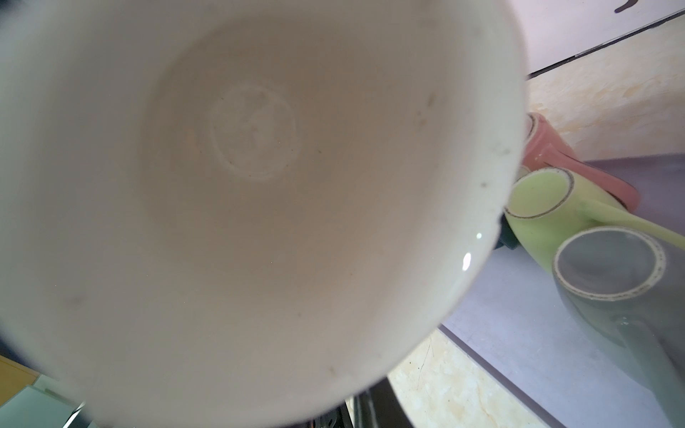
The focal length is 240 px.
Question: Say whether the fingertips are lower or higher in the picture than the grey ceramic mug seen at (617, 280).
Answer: In the picture, the fingertips appear lower than the grey ceramic mug seen at (617, 280).

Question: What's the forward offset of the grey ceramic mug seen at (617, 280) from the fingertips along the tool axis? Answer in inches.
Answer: Around 2.1 inches forward.

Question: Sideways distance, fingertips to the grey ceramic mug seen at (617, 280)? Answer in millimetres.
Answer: 176 millimetres right, approximately.

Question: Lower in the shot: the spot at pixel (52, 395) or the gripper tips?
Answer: The spot at pixel (52, 395) is lower in the shot.

